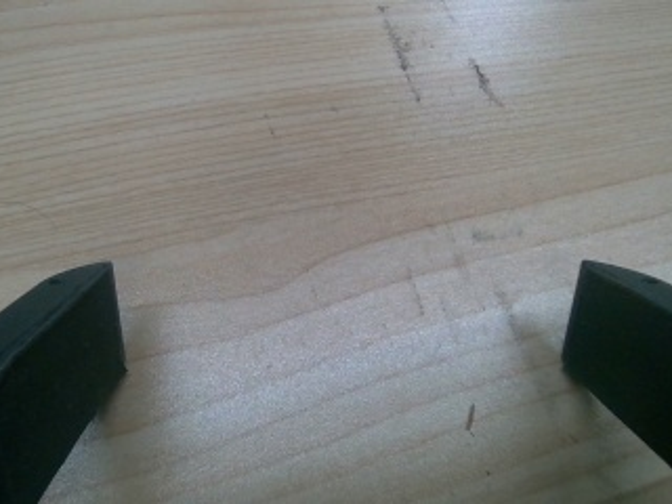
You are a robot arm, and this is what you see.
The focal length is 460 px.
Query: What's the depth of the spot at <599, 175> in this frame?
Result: 125 millimetres
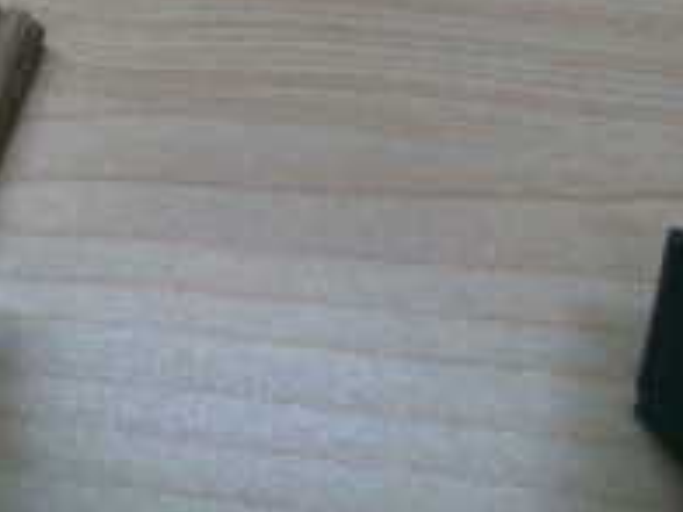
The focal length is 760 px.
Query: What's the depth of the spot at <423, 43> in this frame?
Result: 126 millimetres
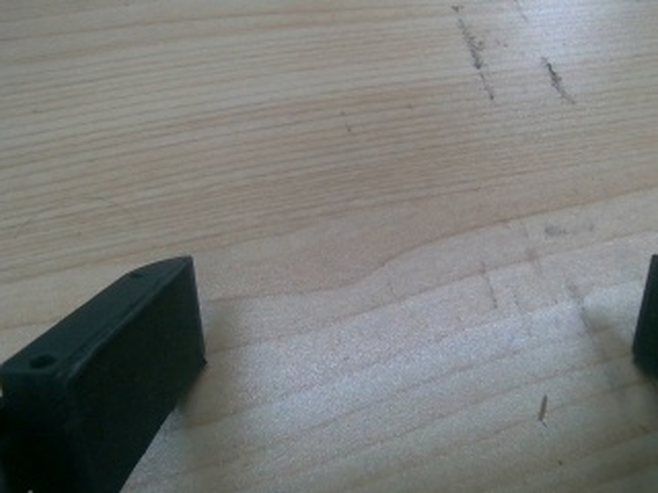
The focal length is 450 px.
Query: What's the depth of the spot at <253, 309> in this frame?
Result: 105 millimetres
